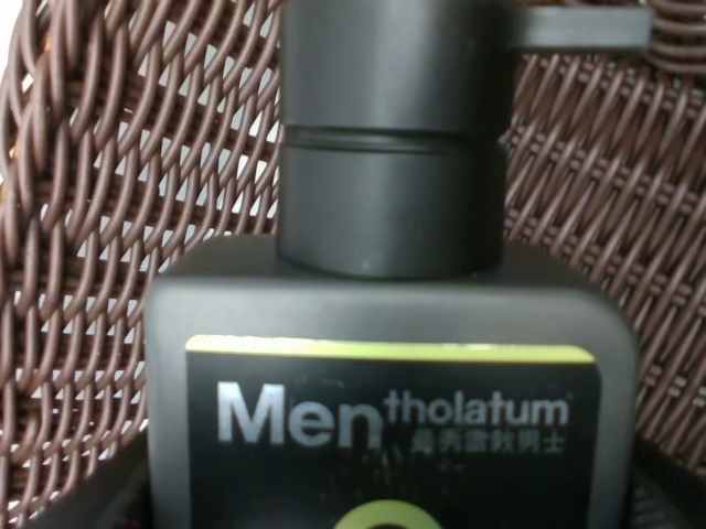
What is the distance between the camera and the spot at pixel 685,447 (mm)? 170 mm
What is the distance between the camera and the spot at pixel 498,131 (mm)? 86 mm
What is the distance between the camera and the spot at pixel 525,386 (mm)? 80 mm
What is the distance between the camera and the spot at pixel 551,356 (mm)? 80 mm
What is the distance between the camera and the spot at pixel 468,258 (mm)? 85 mm
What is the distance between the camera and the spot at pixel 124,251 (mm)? 168 mm
